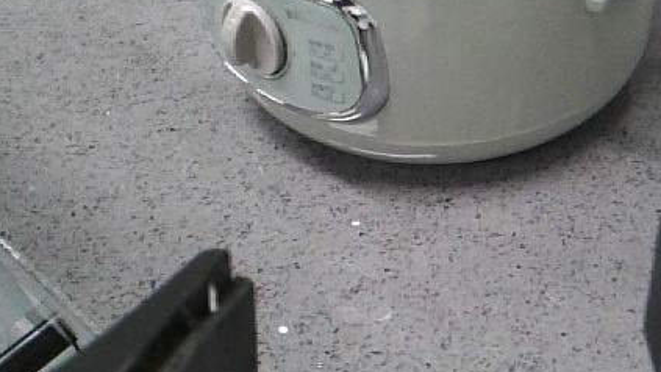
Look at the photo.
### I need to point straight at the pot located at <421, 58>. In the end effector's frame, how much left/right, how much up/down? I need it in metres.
0.009 left, 0.034 down

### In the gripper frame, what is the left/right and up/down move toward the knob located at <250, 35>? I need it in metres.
0.087 left, 0.030 down

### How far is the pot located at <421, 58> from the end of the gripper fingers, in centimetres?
22.2

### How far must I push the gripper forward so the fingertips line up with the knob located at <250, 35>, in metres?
0.239

